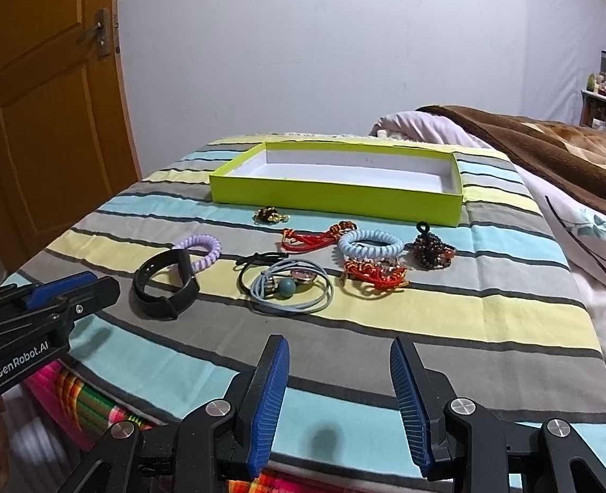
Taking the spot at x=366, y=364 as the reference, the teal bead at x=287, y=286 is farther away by 2.1 inches.
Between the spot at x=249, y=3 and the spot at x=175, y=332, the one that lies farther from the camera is the spot at x=249, y=3.
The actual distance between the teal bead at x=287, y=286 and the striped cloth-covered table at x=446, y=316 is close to 4.4 inches.
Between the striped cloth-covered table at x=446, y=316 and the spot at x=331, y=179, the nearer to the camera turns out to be the striped cloth-covered table at x=446, y=316.
